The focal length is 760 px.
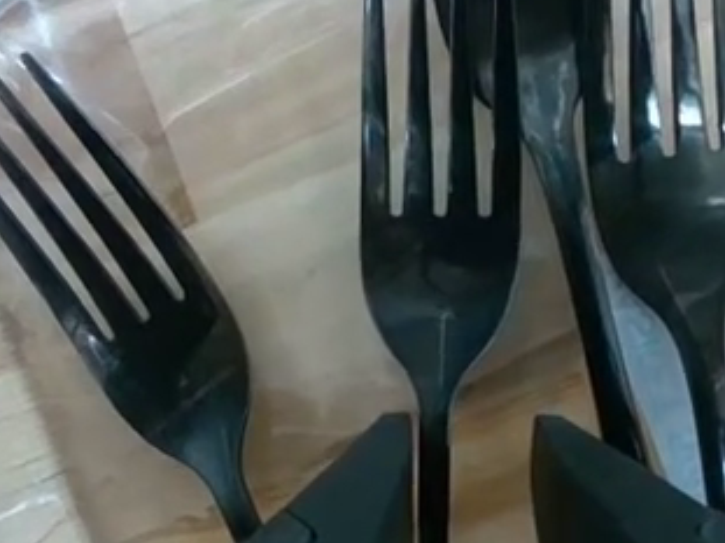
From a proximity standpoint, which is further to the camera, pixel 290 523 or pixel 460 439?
pixel 460 439

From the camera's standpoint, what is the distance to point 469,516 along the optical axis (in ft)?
0.378

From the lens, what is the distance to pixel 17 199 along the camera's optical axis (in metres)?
0.125

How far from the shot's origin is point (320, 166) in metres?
0.123

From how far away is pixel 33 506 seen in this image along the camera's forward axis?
0.120 meters

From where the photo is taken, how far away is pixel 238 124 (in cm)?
12.4

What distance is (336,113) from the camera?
0.123 meters

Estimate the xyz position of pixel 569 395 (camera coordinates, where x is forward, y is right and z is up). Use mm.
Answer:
(116, 33, -19)

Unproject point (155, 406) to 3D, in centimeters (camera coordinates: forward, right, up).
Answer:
(11.7, -3.2, -2.1)

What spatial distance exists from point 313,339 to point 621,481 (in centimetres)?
5.5

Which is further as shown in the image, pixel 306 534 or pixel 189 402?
pixel 189 402

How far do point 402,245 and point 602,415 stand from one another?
0.040 m

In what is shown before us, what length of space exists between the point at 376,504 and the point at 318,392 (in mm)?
46

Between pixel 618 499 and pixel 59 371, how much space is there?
0.089 metres

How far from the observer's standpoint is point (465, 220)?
0.114 metres

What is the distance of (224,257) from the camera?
0.122 meters

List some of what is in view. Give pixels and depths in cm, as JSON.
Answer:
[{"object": "dark fork", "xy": [434, 238], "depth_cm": 11.4}]

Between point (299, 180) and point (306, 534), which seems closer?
point (306, 534)
